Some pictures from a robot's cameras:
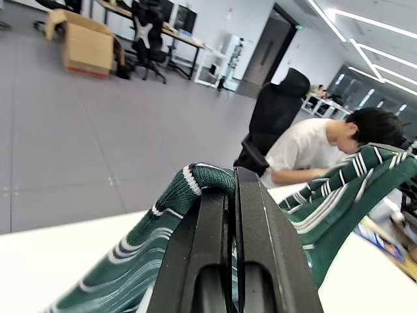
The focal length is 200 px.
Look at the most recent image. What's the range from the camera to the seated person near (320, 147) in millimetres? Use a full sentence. The estimated depth of the seated person near (320, 147) from the camera is 969 mm.
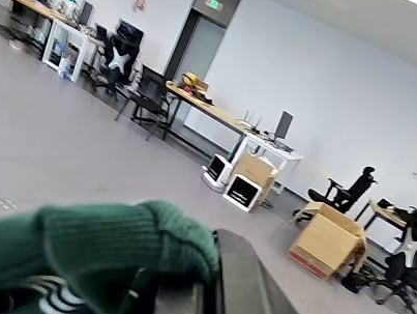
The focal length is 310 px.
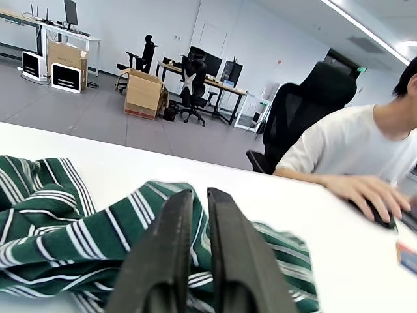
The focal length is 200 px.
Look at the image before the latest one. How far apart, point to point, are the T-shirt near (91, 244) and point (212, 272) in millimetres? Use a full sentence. Between the T-shirt near (91, 244) and point (212, 272), the distance is 28 mm.
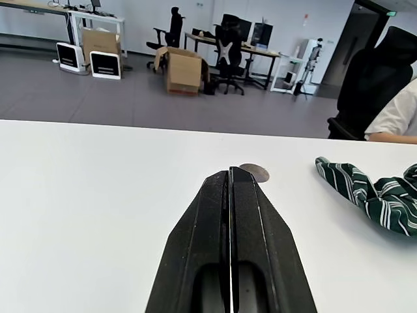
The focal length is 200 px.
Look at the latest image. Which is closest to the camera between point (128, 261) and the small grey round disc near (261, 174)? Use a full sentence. Of point (128, 261) and the small grey round disc near (261, 174), the camera is closer to point (128, 261).
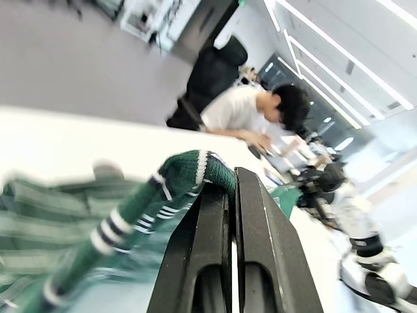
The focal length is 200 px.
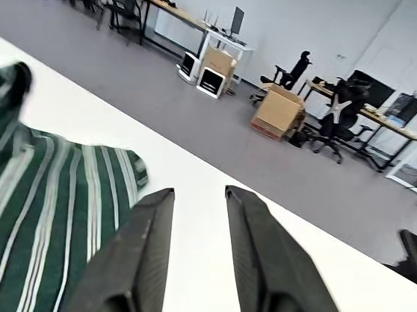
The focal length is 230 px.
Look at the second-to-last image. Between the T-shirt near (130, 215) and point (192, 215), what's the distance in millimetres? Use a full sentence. distance from the T-shirt near (130, 215) to point (192, 215) is roughly 30 mm
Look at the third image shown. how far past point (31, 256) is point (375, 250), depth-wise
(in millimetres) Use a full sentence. Taking point (31, 256) as the reference, point (375, 250) is farther away by 211 mm.
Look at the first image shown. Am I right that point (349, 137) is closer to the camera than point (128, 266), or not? No
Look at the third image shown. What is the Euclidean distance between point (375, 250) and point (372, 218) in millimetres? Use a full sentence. In the real scene, point (375, 250) and point (372, 218) are separated by 111 mm, point to point.
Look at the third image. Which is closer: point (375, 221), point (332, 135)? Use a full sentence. Comparing how far point (375, 221) and point (332, 135) are from the camera, the nearer is point (375, 221).
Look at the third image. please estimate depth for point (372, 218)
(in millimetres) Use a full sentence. The picture puts point (372, 218) at a depth of 424 mm.
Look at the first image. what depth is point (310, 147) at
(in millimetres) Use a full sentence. The estimated depth of point (310, 147) from the camera is 974 mm.
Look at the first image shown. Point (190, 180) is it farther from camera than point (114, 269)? No
